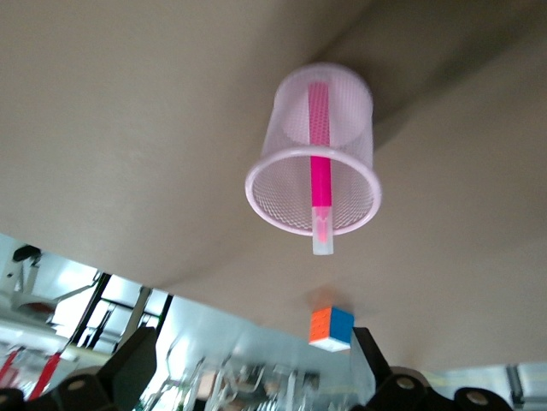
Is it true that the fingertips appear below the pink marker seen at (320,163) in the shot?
yep
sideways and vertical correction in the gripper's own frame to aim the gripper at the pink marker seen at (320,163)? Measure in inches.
right: 1.6 inches; up: 3.4 inches
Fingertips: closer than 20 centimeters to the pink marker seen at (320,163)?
yep
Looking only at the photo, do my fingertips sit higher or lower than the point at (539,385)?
higher
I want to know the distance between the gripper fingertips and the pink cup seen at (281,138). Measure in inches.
4.4 inches
